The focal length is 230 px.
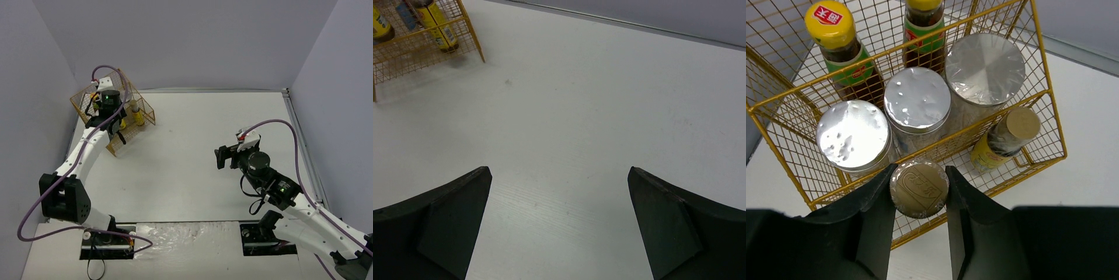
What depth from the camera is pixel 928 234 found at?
0.341m

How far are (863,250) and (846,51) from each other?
0.152 metres

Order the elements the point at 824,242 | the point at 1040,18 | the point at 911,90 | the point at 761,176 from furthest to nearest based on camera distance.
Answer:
the point at 1040,18
the point at 761,176
the point at 911,90
the point at 824,242

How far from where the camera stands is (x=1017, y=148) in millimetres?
209

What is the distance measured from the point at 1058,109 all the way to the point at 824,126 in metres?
0.378

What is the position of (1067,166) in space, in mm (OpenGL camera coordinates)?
(221, -42, -377)

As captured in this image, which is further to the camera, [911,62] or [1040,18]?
[1040,18]

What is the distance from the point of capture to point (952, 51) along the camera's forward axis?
200 mm

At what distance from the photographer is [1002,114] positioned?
226mm

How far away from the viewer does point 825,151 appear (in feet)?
0.581

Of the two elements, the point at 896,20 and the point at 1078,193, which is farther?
the point at 896,20

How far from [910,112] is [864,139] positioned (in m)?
0.043

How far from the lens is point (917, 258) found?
33.1cm

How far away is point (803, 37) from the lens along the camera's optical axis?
0.424m

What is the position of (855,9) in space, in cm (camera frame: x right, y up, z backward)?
(-14.7, 24.7, -43.7)

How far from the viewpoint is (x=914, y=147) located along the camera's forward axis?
0.760 ft

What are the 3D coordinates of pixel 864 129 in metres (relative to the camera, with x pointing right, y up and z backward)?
(-0.054, 0.008, -0.183)

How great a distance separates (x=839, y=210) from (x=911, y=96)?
0.134 meters

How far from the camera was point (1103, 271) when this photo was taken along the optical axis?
0.094ft

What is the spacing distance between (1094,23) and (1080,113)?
15.3 centimetres

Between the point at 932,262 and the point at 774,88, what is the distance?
30.0 centimetres

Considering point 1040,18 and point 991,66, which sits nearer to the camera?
point 991,66

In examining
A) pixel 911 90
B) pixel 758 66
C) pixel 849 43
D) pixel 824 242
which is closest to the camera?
pixel 824 242
